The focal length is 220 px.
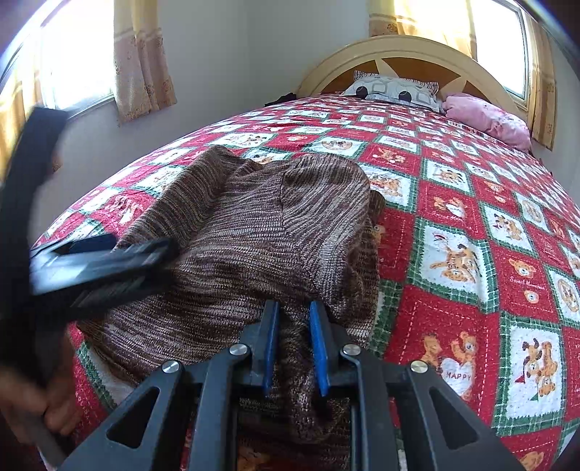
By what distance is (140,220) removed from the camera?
5.98 inches

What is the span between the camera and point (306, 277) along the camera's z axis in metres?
0.117

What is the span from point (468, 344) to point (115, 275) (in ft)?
0.672

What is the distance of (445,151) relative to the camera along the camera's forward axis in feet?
1.216

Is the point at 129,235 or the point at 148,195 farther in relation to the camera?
the point at 148,195

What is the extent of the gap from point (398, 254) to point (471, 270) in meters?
0.073

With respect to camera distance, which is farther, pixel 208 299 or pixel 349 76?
pixel 349 76

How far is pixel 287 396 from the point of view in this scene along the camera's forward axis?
0.266 ft

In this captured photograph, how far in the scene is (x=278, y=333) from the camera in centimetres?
9.8

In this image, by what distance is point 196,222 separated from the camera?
184 mm

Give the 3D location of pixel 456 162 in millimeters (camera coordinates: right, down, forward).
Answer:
(322, -171, 325)

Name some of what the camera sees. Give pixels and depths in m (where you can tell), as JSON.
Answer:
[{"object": "bedspread", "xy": [471, 217], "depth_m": 0.199}, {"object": "sweater", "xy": [253, 225], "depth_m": 0.162}, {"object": "pink pillow", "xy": [485, 116]}, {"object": "wooden headboard", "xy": [416, 54]}, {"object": "grey patterned pillow", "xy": [394, 91], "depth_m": 0.967}]

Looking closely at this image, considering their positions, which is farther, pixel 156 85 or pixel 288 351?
pixel 156 85

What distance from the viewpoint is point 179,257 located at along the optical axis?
15.0 cm

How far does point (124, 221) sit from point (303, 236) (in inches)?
9.90

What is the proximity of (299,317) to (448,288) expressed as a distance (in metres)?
0.119

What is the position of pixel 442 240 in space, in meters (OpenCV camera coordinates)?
(0.141, -0.008, 0.176)

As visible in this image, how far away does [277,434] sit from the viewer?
0.240 ft
